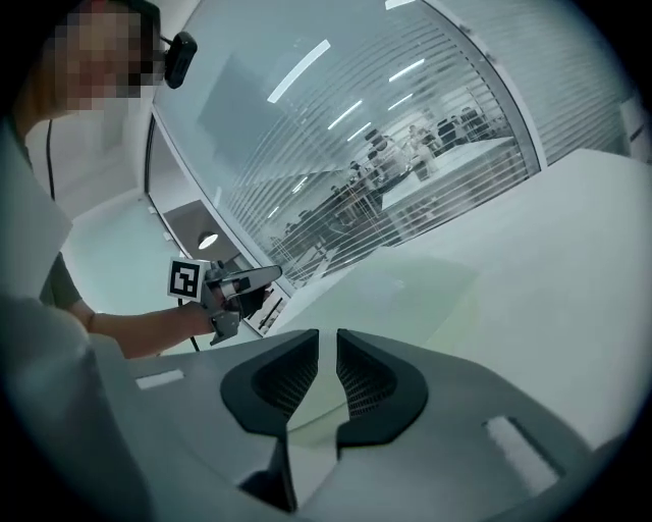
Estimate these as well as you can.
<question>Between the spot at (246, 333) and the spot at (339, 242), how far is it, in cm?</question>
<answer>133.9</answer>
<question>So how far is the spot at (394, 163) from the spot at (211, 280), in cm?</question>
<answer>46.3</answer>
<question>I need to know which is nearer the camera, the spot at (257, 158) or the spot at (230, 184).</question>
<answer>spot at (257, 158)</answer>
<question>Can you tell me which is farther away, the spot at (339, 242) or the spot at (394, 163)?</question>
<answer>spot at (339, 242)</answer>
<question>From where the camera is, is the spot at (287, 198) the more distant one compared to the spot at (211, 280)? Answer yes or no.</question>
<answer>yes</answer>
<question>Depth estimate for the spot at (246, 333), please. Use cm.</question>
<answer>125.0</answer>
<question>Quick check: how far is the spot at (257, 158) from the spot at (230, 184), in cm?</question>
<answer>18.1</answer>
